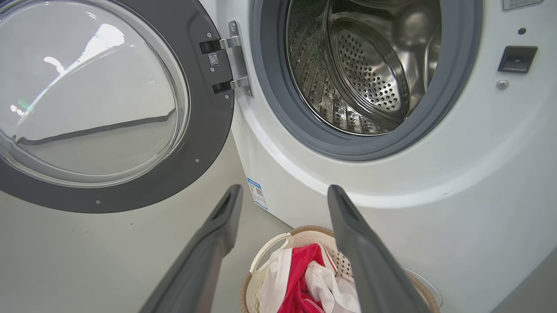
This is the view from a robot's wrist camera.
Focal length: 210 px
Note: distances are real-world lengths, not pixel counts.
How far would I have to move to get from pixel x=246, y=32 to pixel x=121, y=148 in a straight line? No need to be exact. 34cm
Please tell me the depth of pixel x=246, y=32 as seen from the camera. No need to be exact. 42cm
What's the distance to pixel x=121, y=148 from the camera position? No need to be exact. 41cm
